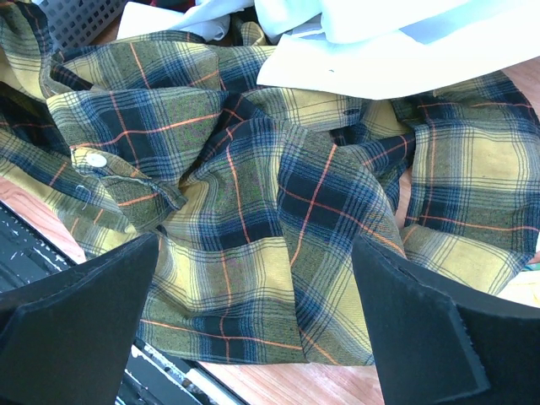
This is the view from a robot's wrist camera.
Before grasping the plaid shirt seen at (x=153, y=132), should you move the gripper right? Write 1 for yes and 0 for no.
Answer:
0
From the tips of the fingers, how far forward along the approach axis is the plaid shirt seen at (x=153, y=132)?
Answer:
4.5 in
